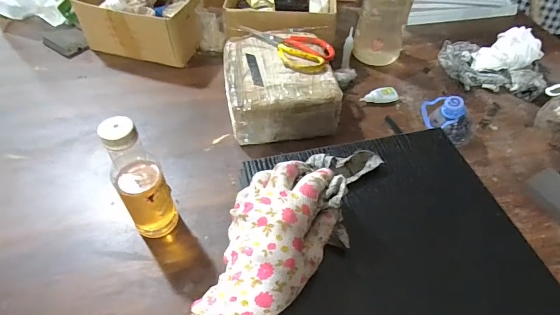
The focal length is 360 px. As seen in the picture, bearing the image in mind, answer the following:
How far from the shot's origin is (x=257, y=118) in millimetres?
622

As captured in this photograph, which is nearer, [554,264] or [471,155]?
[554,264]

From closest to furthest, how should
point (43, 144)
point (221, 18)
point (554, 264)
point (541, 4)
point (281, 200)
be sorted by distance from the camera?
point (281, 200) < point (554, 264) < point (43, 144) < point (221, 18) < point (541, 4)

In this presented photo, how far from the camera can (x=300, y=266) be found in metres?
0.286

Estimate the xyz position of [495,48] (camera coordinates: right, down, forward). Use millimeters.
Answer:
(491, -248, 805)

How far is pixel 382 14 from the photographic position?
76.0 cm

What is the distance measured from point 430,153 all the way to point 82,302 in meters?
0.489

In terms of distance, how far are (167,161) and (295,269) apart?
434 mm

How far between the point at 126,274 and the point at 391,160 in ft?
1.301

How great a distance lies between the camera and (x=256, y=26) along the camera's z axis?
0.747 meters

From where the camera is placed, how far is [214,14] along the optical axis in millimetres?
810

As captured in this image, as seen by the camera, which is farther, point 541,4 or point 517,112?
point 541,4

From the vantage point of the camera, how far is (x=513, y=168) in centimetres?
64.8

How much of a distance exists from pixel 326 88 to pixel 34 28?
2.376ft

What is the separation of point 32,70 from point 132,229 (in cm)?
47.7

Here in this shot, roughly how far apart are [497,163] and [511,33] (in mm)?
339

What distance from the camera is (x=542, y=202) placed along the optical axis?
60.2 centimetres

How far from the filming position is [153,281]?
19.84 inches

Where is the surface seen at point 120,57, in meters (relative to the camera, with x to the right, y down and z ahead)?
(-0.366, -0.230, 0.828)

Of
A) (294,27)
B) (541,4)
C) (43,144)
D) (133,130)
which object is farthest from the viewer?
(541,4)

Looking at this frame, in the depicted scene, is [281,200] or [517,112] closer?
[281,200]

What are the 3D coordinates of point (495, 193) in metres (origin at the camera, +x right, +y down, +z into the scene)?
(0.379, 0.063, 0.618)

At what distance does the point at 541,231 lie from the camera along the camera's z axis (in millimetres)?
569
